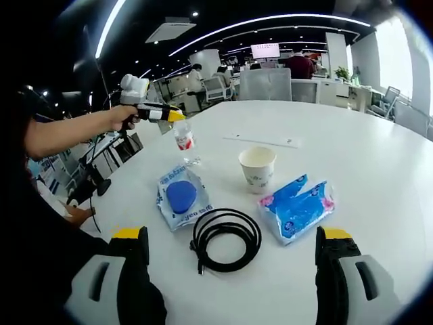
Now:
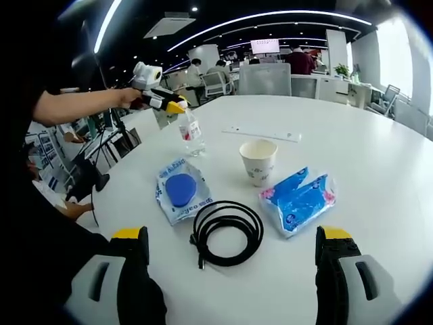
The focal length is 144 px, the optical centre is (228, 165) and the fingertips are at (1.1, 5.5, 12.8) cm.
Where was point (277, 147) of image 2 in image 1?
[275, 155]
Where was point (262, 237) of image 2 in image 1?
[260, 244]
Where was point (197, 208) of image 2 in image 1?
[197, 215]
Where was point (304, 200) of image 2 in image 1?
[302, 207]
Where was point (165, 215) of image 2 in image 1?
[166, 221]
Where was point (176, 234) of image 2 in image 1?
[177, 240]
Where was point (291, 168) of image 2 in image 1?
[291, 174]
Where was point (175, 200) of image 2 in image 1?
[175, 207]
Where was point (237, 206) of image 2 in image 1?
[235, 213]
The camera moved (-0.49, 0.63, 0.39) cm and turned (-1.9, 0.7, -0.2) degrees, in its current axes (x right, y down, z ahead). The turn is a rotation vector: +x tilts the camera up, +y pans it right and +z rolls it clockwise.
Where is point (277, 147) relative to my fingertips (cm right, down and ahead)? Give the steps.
In image 1: (275, 155)
Lens distortion: small
Without the rotation = (275, 155) rotated by (1.9, -0.7, 0.2) degrees = (273, 150)
Shift in x = 273 − 277 = -4 px, too small to triangulate
Estimated depth ≈ 27.4 cm
Right of the camera ≈ 9.7 cm
Down from the camera ≈ -3.5 cm
Offset = (right, down, depth) − fingertips = (9.7, -3.5, 27.4) − (1.1, 5.5, 12.8) = (8.6, -9.0, 14.6) cm
Between the fingers? no
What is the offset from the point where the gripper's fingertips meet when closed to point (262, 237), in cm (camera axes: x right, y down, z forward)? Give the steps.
In image 1: (260, 244)
Lens distortion: too large to triangulate
Estimated depth ≈ 21.1 cm
Right of the camera ≈ 5.5 cm
Down from the camera ≈ 12.0 cm
Offset = (right, down, depth) − fingertips = (5.5, 12.0, 21.1) − (1.1, 5.5, 12.8) = (4.4, 6.5, 8.3) cm
Between the fingers? no
